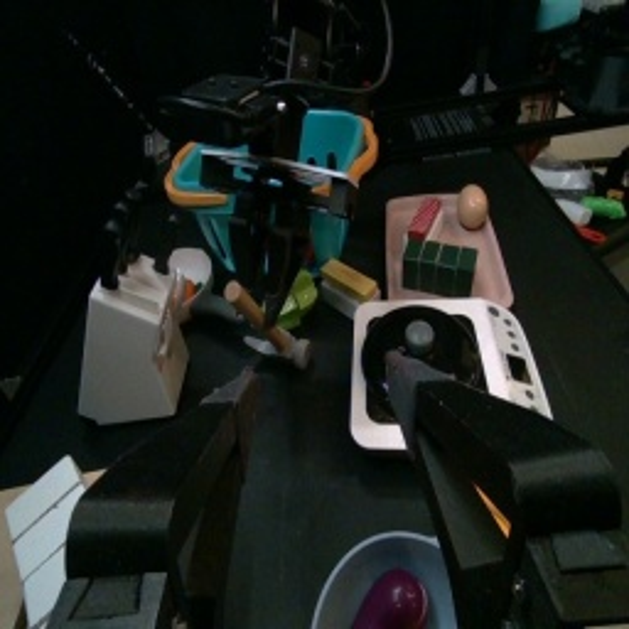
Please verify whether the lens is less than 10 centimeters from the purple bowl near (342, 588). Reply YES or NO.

NO.

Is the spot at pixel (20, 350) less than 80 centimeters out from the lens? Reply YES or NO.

YES.

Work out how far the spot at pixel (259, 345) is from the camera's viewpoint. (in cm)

49.4 centimeters.

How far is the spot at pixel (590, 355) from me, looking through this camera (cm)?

42.2 centimeters.

